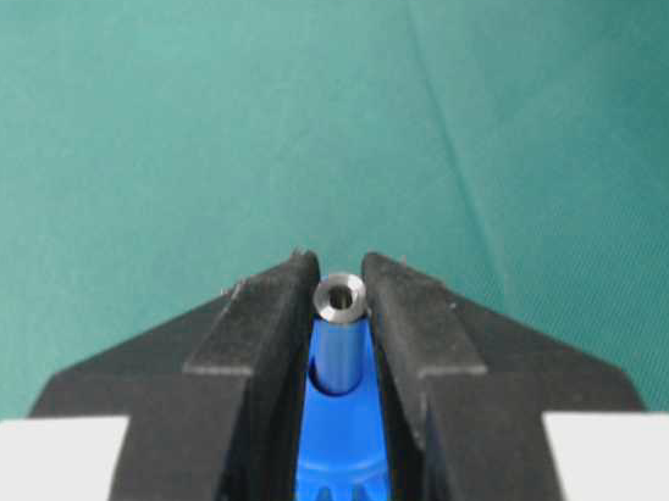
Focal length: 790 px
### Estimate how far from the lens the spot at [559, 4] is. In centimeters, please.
30.9 centimeters

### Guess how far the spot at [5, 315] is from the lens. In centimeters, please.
24.6 centimeters

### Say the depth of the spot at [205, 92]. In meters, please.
0.285 meters

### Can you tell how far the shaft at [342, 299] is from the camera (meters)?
0.142 meters

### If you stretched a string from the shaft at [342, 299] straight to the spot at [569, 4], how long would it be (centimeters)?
21.7 centimeters

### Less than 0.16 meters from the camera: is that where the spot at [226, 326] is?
Yes

